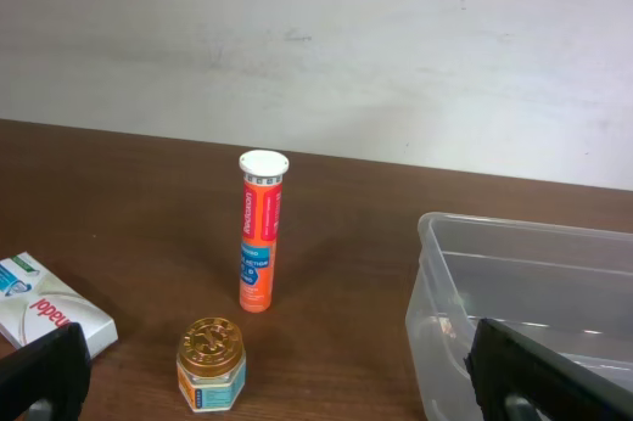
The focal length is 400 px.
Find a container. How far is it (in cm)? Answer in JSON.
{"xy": [262, 163], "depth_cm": 27.7}
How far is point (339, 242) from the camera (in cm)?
43.1
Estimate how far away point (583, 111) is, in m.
0.562
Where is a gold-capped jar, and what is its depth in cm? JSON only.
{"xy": [211, 349], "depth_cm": 23.8}
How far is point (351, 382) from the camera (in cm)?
28.4
